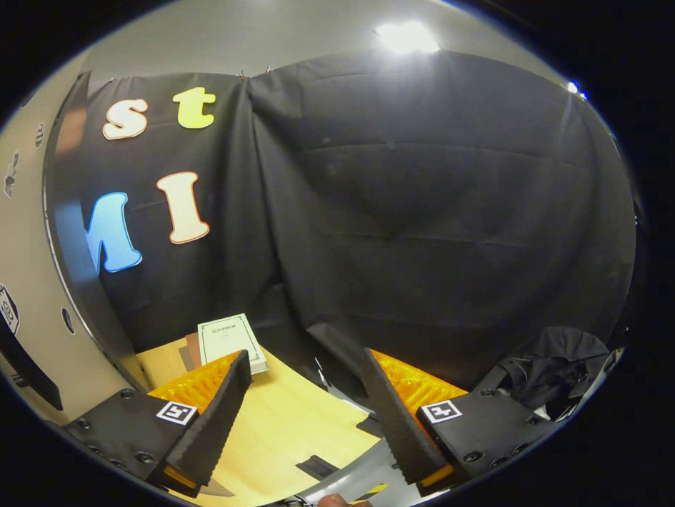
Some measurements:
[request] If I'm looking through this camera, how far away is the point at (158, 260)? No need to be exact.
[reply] 60 cm
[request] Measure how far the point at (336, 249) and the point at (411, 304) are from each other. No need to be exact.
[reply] 35 cm
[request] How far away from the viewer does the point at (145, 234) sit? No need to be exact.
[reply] 55 cm
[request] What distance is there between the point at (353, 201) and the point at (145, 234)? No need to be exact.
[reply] 71 cm
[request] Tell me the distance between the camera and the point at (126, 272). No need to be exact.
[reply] 49 cm
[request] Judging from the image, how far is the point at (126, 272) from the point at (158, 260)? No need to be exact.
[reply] 13 cm
